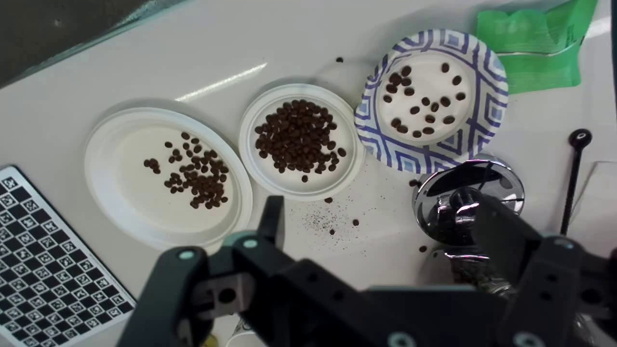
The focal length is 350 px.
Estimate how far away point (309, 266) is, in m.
0.096
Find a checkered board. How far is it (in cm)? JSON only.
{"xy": [52, 270], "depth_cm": 56.5}
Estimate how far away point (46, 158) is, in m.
0.477
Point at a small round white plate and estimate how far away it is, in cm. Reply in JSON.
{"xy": [301, 189], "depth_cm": 45.4}
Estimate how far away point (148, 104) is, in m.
0.425
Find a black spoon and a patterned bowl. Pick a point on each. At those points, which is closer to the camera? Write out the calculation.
Black spoon: at (572, 177), depth ≈ 41.0 cm
Patterned bowl: at (489, 92), depth ≈ 35.3 cm
Compare the depths: 35.3 < 41.0
Closer: patterned bowl
